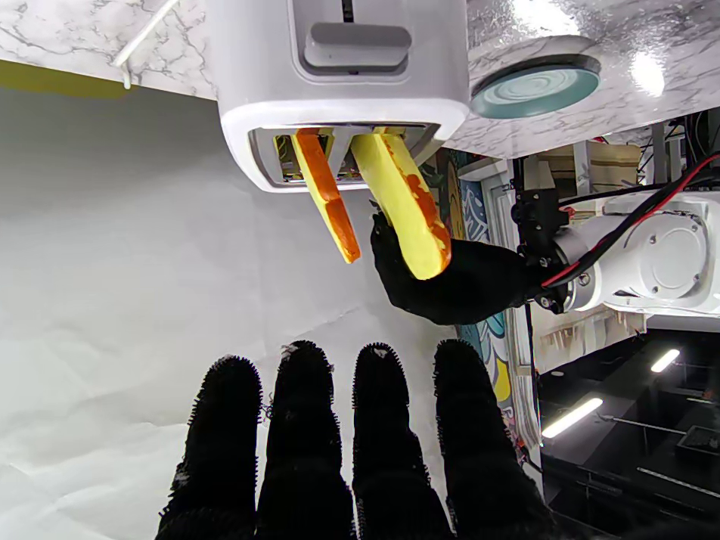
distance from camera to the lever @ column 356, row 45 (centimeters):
18
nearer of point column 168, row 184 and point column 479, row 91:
point column 479, row 91
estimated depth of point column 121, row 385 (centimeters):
63
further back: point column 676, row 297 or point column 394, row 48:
point column 676, row 297
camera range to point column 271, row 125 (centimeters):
21
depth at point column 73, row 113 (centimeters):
64
